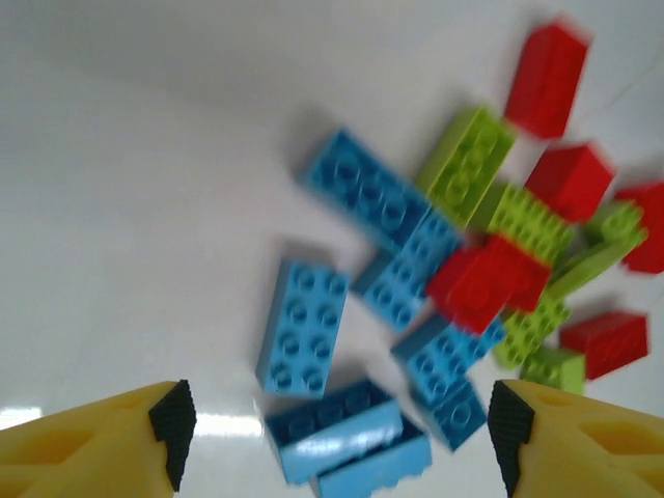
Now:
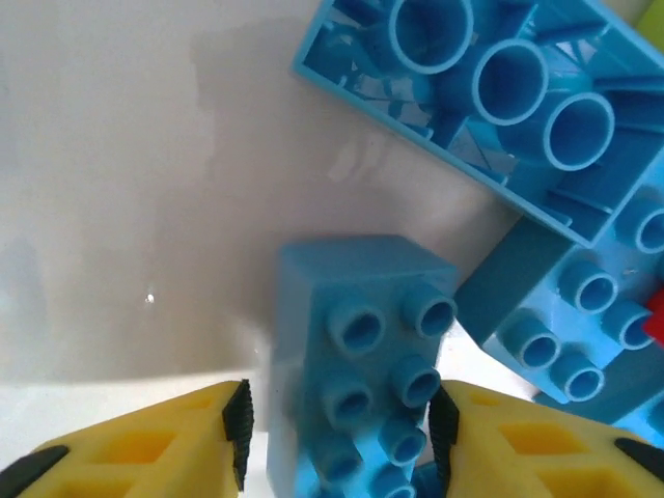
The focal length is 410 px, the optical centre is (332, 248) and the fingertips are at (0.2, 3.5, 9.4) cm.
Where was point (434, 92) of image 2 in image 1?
[347, 193]
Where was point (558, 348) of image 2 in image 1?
[393, 299]
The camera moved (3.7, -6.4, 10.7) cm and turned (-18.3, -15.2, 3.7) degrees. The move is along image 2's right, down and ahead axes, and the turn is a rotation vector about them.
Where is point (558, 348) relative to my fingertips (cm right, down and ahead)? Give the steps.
Same point in image 1: (393, 299)
Lens distortion: small
Corrected for the turn = (393, 299) rotated by (18.3, 15.2, -3.7) degrees = (513, 156)
Shift in y = 156 − 348 = -192 px
Pixels from centre = 156 − 248 = -92 px
Depth = (focal length × move down − pixels from centre × move ahead) / shift = (410 × (-6.4) − (-92) × 10.7) / (-192) = (-2624 − (-984.4)) / (-192) = -1639.6 / (-192) = 8.5 cm
Right of the camera = (x − centre x) × depth / focal length = (558 − 332) × 8.5 / 410 = 4.7 cm
Down from the camera = (y − centre y) × depth / focal length = (348 − 248) × 8.5 / 410 = 2.1 cm
From the fingertips = (right, down, depth) − fingertips = (4.7, 2.1, 8.5) − (0.2, 3.5, 9.4) = (4.5, -1.4, -0.9) cm
Between the fingers? maybe
